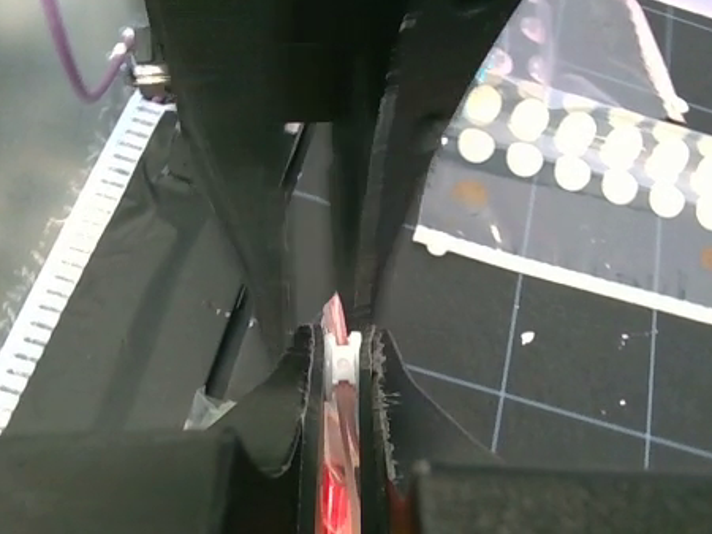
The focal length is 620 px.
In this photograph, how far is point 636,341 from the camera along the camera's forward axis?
17.85 inches

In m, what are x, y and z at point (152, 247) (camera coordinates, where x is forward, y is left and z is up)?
(0.423, 0.139, 0.013)

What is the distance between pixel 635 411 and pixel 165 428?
0.318m

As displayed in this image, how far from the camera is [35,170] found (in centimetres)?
43.3

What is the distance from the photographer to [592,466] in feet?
0.109

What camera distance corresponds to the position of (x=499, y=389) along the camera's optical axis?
16.69 inches

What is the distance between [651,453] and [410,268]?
208 millimetres

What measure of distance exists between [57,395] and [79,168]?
0.161m

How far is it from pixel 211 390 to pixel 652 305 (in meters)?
0.329

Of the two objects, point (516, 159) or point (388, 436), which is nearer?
point (388, 436)

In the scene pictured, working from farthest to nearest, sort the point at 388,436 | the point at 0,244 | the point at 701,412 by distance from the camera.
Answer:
the point at 701,412, the point at 0,244, the point at 388,436

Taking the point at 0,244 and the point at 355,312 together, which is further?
the point at 0,244

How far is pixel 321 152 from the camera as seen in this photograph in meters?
0.476

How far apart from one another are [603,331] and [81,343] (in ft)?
1.184

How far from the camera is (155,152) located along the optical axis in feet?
1.479

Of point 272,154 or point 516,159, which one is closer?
point 272,154

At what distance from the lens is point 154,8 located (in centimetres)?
10.0

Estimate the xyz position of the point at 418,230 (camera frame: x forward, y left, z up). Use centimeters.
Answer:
(46.0, -4.6, 2.7)

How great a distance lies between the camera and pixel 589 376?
437 mm

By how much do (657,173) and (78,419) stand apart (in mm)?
465

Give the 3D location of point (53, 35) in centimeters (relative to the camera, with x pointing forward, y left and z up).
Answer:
(47.8, 23.5, 17.9)

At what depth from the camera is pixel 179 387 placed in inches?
15.36

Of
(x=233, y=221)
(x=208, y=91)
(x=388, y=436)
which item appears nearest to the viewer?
(x=388, y=436)
